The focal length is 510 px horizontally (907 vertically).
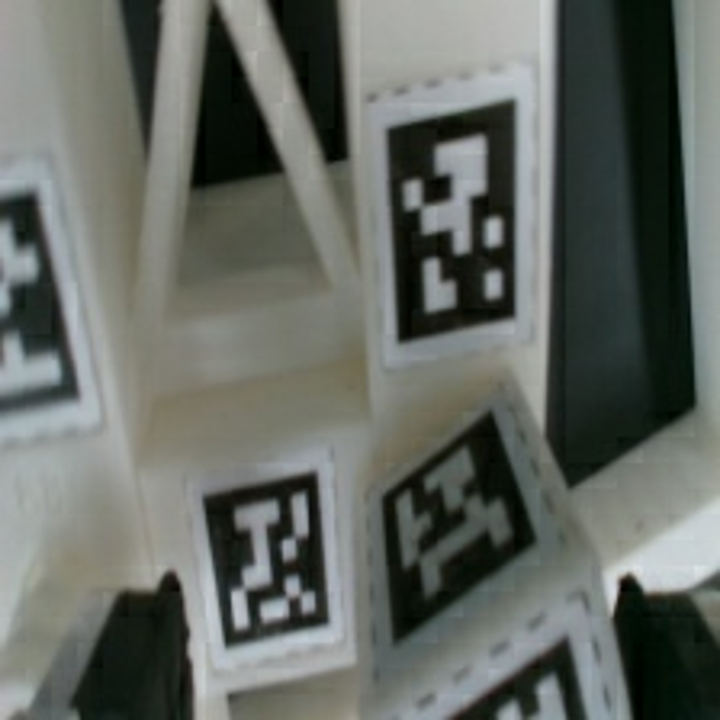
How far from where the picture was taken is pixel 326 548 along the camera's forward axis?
0.10 metres

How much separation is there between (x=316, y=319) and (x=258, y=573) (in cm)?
3.0

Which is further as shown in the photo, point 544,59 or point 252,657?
point 252,657

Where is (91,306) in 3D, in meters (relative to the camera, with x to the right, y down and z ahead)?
(-0.044, -0.004, 0.083)

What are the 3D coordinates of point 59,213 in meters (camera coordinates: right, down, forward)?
(-0.047, -0.012, 0.079)

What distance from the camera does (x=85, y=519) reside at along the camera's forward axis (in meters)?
0.09

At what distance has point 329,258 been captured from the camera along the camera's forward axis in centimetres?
9.4

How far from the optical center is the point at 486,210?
0.08 metres

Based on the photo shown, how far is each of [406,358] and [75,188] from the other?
0.180ft

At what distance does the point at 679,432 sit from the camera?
214 millimetres

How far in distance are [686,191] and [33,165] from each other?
0.671 feet

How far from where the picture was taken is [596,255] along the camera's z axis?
194mm

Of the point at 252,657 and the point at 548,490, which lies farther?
the point at 252,657

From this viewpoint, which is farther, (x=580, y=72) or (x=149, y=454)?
(x=580, y=72)

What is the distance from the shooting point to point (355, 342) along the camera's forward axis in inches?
3.85

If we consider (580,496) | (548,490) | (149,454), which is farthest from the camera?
(580,496)

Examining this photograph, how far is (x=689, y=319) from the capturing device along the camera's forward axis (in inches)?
8.07

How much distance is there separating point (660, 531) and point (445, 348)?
0.15 metres

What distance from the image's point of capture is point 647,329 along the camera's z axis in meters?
0.20

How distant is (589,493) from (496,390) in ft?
0.48

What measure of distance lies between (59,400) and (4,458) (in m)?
0.01

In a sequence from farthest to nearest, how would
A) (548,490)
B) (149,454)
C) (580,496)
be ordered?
1. (580,496)
2. (149,454)
3. (548,490)

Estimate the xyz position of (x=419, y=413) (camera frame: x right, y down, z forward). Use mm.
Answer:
(10, 6, 91)
